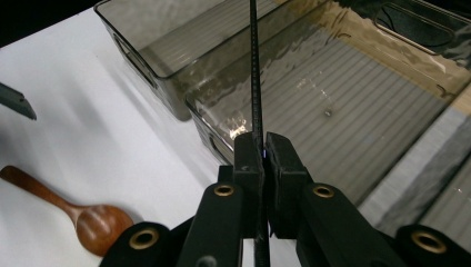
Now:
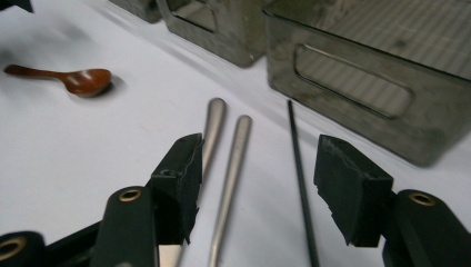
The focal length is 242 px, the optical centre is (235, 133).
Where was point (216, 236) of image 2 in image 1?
out of view
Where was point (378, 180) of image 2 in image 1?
on the gripper
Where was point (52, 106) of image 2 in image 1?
[60, 253]
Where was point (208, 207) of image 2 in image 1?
out of view
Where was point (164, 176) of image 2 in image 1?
on the gripper
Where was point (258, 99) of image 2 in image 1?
out of view
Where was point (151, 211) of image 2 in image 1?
on the gripper
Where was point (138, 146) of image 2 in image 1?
out of view
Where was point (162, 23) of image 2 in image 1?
[195, 127]
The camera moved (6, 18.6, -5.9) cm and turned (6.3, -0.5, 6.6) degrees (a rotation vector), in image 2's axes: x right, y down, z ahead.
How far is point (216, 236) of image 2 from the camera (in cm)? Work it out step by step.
In image 1: out of view, so can't triangulate
Depth ≈ 16.2 cm
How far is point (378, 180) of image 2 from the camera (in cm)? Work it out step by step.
In image 1: it moves with the camera, so can't triangulate
Depth ≈ 6.9 cm
